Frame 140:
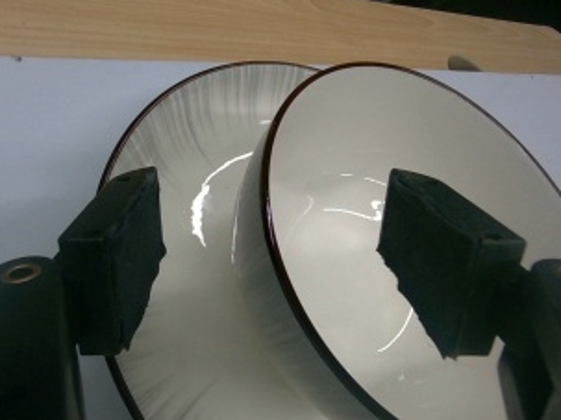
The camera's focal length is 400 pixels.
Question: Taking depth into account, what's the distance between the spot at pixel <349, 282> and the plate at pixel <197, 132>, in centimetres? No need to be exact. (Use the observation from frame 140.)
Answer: 9 cm.

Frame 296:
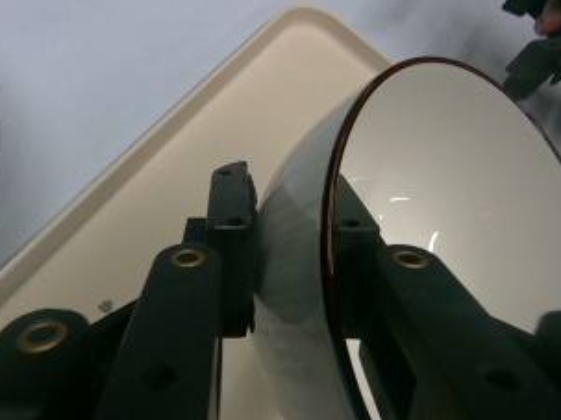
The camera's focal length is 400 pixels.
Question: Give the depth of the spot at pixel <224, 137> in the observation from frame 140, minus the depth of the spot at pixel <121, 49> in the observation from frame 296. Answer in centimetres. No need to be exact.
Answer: -6 cm.

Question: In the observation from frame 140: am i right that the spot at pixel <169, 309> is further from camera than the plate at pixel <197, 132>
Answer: No.

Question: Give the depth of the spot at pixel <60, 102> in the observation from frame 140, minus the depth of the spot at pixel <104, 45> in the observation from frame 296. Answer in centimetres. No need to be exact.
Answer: -7 cm.

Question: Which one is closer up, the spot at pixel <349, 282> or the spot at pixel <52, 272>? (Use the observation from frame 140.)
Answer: The spot at pixel <52, 272>.

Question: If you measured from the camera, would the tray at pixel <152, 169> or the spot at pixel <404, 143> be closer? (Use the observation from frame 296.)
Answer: The spot at pixel <404, 143>.

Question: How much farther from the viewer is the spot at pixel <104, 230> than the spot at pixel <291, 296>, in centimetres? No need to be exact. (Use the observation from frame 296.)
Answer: 11 cm.

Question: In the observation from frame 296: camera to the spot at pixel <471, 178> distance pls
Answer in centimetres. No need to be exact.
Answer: 16 cm.

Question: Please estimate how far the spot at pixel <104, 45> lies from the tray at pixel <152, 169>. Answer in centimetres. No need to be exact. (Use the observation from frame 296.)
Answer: 9 cm.

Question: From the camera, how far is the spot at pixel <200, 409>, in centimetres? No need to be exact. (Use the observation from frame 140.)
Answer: 12 cm.

